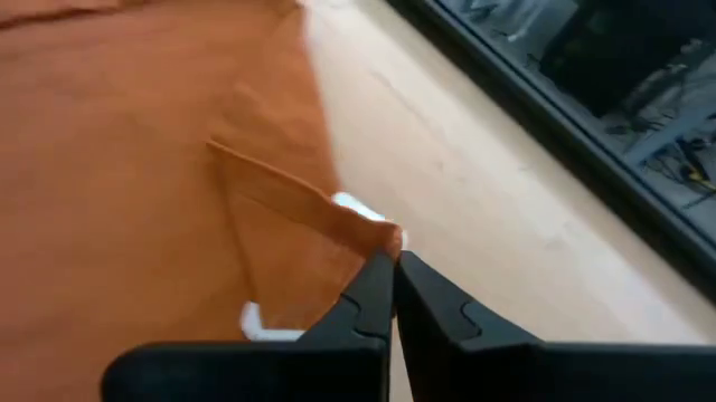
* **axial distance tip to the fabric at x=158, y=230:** 2.2 cm
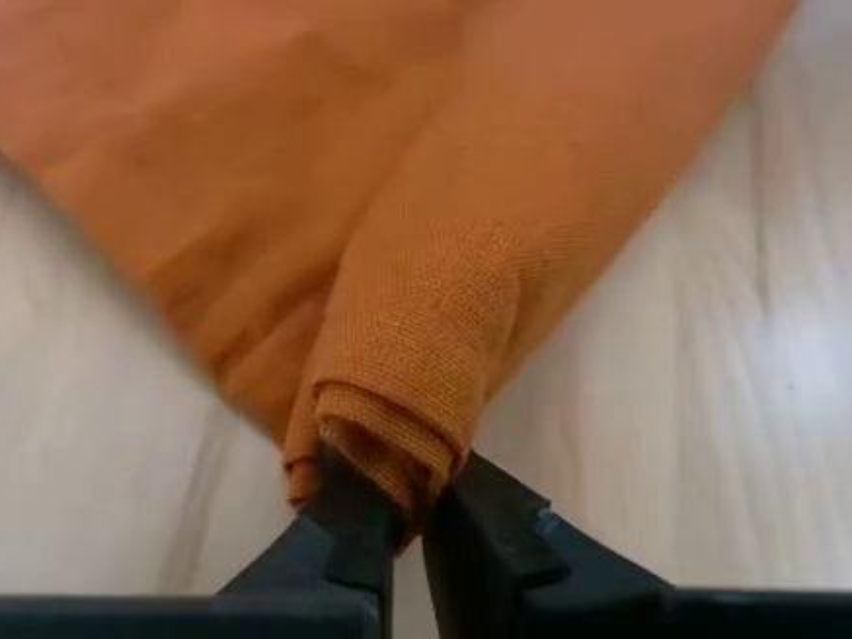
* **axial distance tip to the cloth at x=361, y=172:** 4.1 cm
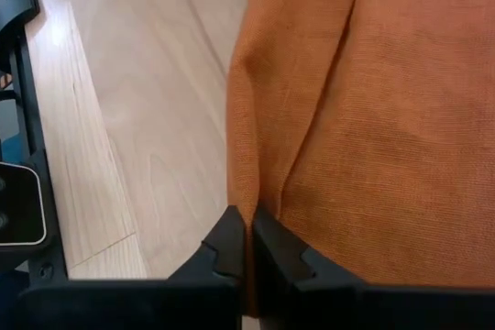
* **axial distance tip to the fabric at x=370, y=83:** 1.0 cm
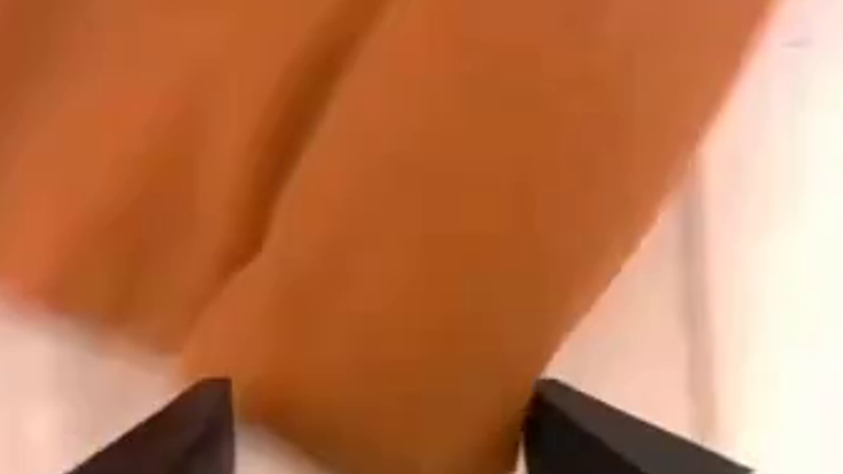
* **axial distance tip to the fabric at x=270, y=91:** 4.1 cm
